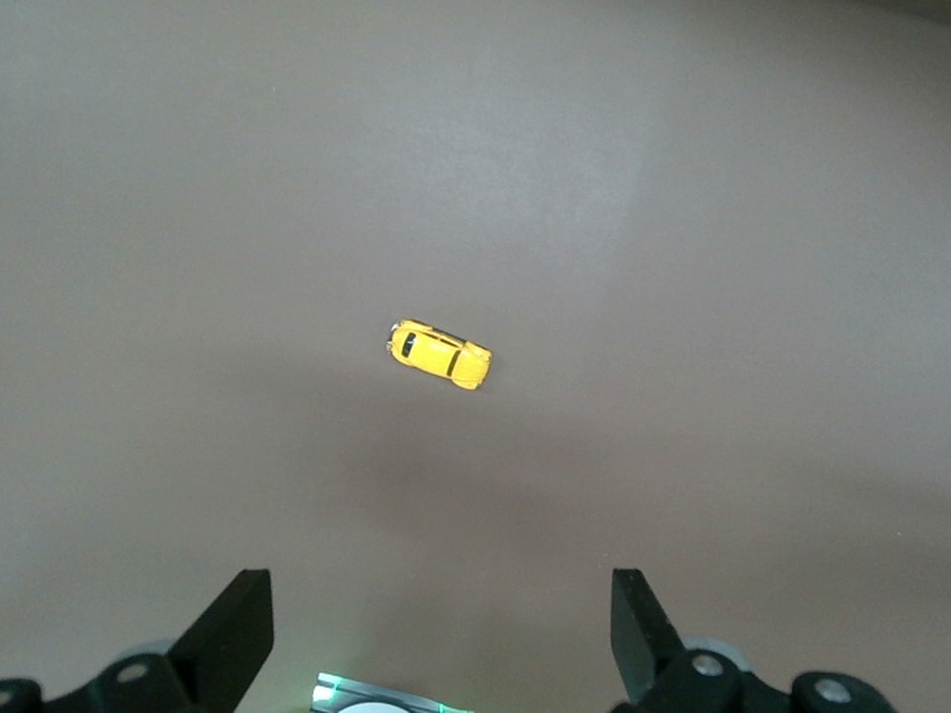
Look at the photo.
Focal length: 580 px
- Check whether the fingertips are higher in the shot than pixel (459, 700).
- Yes.
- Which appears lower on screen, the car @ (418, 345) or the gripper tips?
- In the photo, the gripper tips appear lower than the car @ (418, 345).
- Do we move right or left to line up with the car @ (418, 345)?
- Easy: left.
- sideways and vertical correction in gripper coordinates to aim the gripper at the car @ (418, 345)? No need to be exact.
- It's 5 cm to the left and 4 cm up in the gripper's frame.
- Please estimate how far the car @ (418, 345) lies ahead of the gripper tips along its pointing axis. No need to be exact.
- 43 cm.
